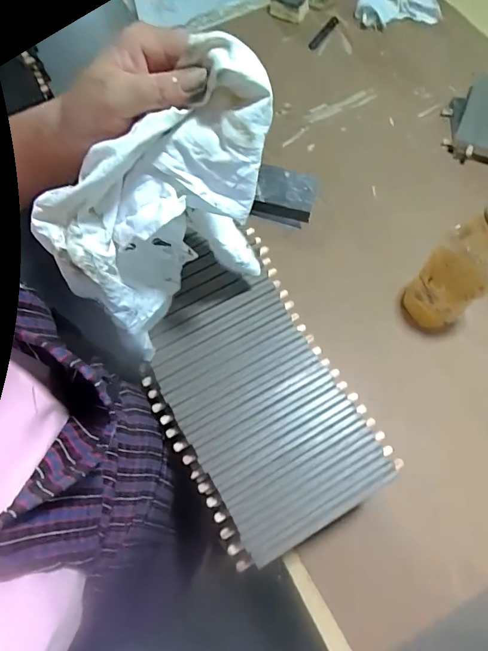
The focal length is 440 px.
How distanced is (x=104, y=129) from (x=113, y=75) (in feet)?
0.112

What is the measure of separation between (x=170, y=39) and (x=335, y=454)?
14.29 inches

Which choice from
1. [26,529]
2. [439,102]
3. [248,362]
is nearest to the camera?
[26,529]

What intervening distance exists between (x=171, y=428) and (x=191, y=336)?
0.098m

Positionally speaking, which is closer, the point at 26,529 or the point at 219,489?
the point at 26,529

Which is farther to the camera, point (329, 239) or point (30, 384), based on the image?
point (329, 239)

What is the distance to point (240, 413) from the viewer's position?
442 mm

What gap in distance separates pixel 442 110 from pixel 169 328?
1.943 ft

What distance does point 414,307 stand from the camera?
58.1 centimetres

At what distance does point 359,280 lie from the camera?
2.070 feet

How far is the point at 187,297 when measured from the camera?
490 millimetres

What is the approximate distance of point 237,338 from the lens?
1.551 feet

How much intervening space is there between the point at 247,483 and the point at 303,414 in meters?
0.085

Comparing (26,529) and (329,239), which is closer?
(26,529)

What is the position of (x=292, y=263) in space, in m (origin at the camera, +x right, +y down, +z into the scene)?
(0.070, -0.090, 0.643)

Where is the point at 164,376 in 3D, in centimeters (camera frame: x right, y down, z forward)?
(-8.2, 5.2, 45.6)

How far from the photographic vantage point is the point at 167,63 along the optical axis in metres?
0.290

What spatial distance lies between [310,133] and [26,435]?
2.149 feet

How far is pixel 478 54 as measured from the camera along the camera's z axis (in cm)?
84.3

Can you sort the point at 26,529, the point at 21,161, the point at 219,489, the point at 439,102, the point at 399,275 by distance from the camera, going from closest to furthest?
the point at 26,529 → the point at 21,161 → the point at 219,489 → the point at 399,275 → the point at 439,102

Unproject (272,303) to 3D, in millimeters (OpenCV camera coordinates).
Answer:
(31, -25, 487)

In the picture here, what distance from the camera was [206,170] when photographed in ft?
1.002

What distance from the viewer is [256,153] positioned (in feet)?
0.967
